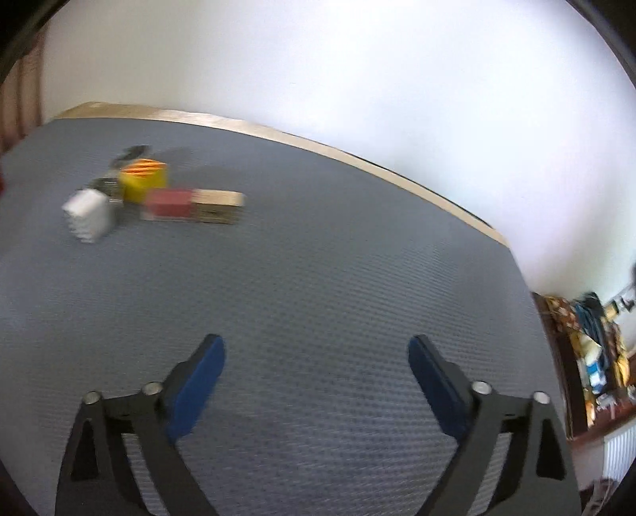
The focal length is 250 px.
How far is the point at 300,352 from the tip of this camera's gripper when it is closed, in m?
0.036

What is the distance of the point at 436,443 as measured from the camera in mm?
138

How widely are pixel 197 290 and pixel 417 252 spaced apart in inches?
9.14

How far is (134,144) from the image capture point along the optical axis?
0.254m

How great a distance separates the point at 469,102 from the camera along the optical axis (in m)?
0.298

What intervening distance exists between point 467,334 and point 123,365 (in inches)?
11.87

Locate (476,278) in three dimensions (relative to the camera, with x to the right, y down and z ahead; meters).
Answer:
(0.225, 0.007, 0.286)

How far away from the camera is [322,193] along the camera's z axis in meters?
0.280

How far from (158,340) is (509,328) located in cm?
38.9

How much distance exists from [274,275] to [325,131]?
34.2cm

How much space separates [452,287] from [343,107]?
348 millimetres

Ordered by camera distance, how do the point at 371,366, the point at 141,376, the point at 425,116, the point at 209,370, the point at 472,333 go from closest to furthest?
the point at 209,370 → the point at 141,376 → the point at 371,366 → the point at 472,333 → the point at 425,116

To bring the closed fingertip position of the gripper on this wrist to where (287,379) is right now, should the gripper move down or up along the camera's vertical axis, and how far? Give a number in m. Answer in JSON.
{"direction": "down", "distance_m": 0.031}

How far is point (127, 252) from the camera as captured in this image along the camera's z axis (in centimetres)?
15.8

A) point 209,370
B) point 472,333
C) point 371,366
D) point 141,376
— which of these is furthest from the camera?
point 472,333

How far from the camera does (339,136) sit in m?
0.404

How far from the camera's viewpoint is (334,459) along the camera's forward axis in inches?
4.74

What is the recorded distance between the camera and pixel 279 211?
0.237 metres

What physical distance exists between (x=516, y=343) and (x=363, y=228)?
0.265 m

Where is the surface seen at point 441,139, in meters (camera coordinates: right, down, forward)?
(0.238, -0.252, 0.366)

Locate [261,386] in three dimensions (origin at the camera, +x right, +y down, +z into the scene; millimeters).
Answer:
(-33, 70, 138)

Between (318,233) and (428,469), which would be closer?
(428,469)

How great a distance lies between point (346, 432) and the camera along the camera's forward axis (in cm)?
13.3

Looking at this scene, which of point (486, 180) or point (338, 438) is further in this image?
point (486, 180)

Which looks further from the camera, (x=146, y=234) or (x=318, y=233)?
(x=318, y=233)

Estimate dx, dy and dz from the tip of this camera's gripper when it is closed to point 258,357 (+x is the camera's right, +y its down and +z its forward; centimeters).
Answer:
(-3.7, 1.8, 2.0)

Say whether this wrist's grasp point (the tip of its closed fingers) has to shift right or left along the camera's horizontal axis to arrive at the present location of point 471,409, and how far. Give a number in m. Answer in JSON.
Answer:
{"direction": "right", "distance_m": 0.050}
